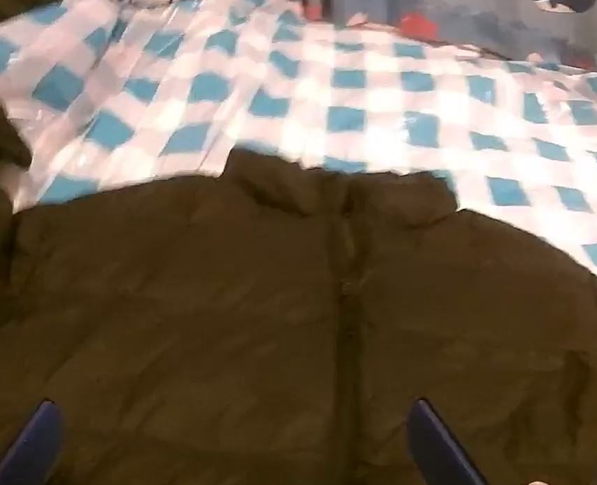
**Compute the depth of the spot at [398, 272] in camera coordinates. Answer in cm. Return JSON.**
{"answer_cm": 31.8}

**I need to know: is the spot at [451, 463] nearer the camera than the spot at [47, 9] is? Return JSON.**
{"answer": true}

**Which of the two, the spot at [376, 353] or the spot at [106, 477], is further from the camera? Return JSON.**
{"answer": "spot at [376, 353]"}

**Any idea how far the spot at [376, 353] is from the spot at [106, 477]? Answer in cm. Return JSON.**
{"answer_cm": 17.7}

**Length of the straight line joining the spot at [47, 9] and the spot at [251, 26]? Answer in cm. Return JSON.**
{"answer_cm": 30.8}

**Could you estimate how far the spot at [251, 26] is from the camera? Answer in cm. Return JSON.**
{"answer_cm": 61.1}

**Where along the depth axis is the spot at [395, 42], counting from the camera? Answer in cm. Return JSON.**
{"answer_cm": 63.4}

